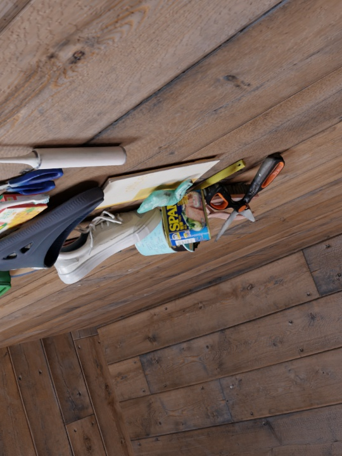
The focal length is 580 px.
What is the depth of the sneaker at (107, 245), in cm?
114.5
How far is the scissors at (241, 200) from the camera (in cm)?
113.9
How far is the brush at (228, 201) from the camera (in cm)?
121.2
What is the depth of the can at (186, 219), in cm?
112.0
